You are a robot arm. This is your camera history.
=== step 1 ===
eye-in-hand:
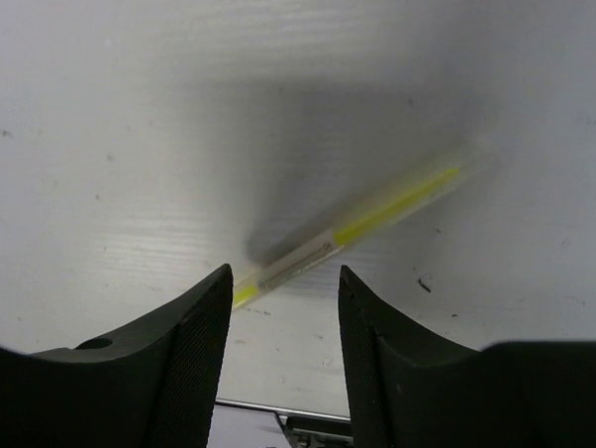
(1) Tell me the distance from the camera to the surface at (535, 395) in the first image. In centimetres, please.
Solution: The image puts the surface at (535, 395) in the first image at a depth of 3.1cm.
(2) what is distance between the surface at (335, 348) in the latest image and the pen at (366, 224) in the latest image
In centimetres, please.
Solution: Going straight from the surface at (335, 348) in the latest image to the pen at (366, 224) in the latest image covers 10.0cm.
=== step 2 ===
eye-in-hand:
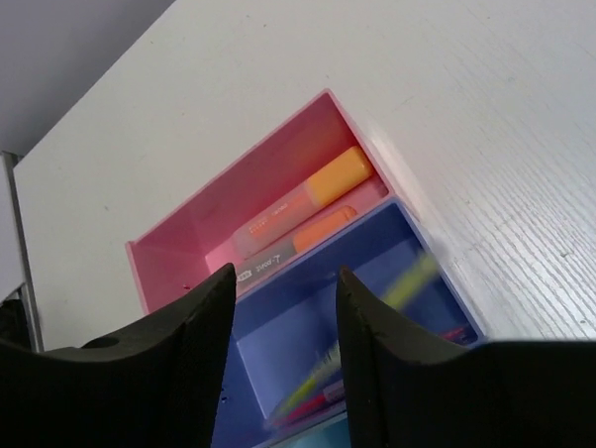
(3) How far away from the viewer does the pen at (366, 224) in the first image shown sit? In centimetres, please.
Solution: The pen at (366, 224) in the first image shown sits 13.5cm from the camera.
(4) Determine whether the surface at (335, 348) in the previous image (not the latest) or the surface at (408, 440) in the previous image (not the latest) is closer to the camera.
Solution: The nearer to the camera, of the surface at (335, 348) in the previous image (not the latest) and the surface at (408, 440) in the previous image (not the latest), is the surface at (408, 440) in the previous image (not the latest).
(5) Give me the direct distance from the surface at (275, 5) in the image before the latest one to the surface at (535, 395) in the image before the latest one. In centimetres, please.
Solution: distance from the surface at (275, 5) in the image before the latest one to the surface at (535, 395) in the image before the latest one is roughly 9.0cm
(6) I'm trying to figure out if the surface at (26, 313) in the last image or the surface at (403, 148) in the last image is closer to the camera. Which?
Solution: From the camera's viewpoint, the closer of the surface at (26, 313) in the last image and the surface at (403, 148) in the last image is the surface at (403, 148) in the last image.
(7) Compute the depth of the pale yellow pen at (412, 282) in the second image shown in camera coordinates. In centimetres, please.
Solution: The pale yellow pen at (412, 282) in the second image shown is at a depth of 23.8cm.
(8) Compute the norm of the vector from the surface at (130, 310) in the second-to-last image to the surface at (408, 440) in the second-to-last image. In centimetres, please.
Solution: The surface at (130, 310) in the second-to-last image and the surface at (408, 440) in the second-to-last image sit about 19.3cm from each other.
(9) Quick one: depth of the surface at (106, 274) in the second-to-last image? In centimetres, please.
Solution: The image puts the surface at (106, 274) in the second-to-last image at a depth of 19.3cm.
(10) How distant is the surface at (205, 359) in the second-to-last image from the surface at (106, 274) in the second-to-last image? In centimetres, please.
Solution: The distance separating the surface at (106, 274) in the second-to-last image and the surface at (205, 359) in the second-to-last image is roughly 11.2cm.
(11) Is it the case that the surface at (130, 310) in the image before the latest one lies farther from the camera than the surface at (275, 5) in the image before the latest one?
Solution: Yes.
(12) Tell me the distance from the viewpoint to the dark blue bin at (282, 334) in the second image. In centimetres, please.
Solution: The z-distance from the camera to the dark blue bin at (282, 334) in the second image is 27.3cm.
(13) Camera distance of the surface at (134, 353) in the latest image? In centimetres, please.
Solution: The camera sees the surface at (134, 353) in the latest image at a depth of 6.8cm.
